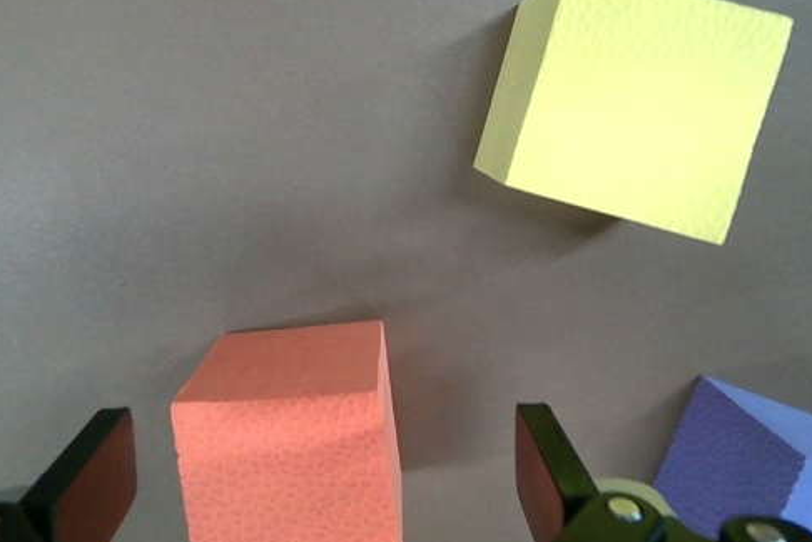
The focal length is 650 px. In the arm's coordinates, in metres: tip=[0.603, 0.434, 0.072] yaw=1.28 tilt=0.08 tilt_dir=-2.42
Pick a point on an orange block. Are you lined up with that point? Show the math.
Orange block: pixel (289, 455)
Spot straight below the gripper: (332, 390)
Offset right in the picture: about -0.012 m
Offset up in the picture: about -0.017 m
Picture right, in the arm's axes = (cos(yaw), sin(yaw)) = (cos(1.28), sin(1.28)) = (0.287, 0.958)
Picture up, in the arm's axes = (-sin(yaw), cos(yaw)) = (-0.958, 0.287)
Move = offset right * picture right + offset up * picture up = -0.012 * (0.287, 0.958) + (-0.017) * (-0.958, 0.287) = (0.013, -0.016) m
New position = tip + move = (0.603, 0.434) + (0.013, -0.016) = (0.616, 0.418) m
Distance to move = sqrt(0.013^2 + (-0.016)^2) = 0.021 m
Lined up (within 0.02 m)? 0.021 >= 0.02, so no
